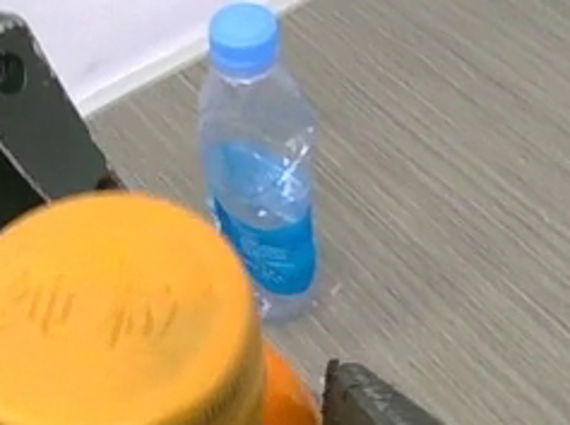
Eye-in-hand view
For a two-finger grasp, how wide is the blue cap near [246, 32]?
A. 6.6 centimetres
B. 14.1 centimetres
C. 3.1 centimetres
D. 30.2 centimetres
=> C.
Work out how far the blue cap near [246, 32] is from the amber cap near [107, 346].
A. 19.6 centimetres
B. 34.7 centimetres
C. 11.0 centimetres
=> B.
